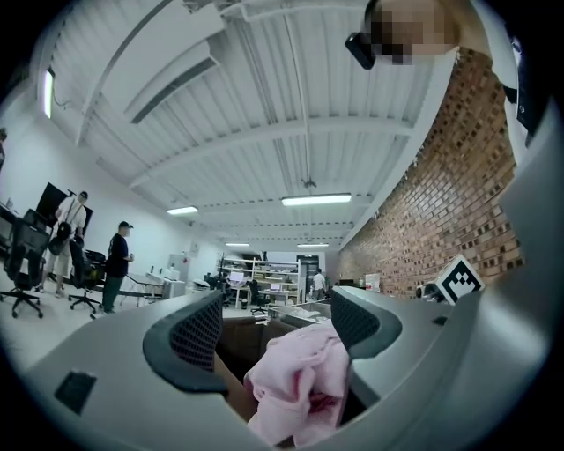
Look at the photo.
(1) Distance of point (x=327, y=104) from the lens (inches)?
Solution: Approximately 43.3 in.
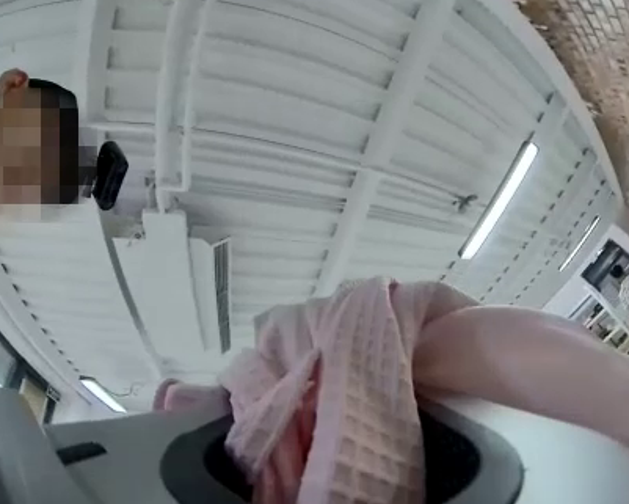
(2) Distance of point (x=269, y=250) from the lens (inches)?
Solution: Approximately 76.9 in.
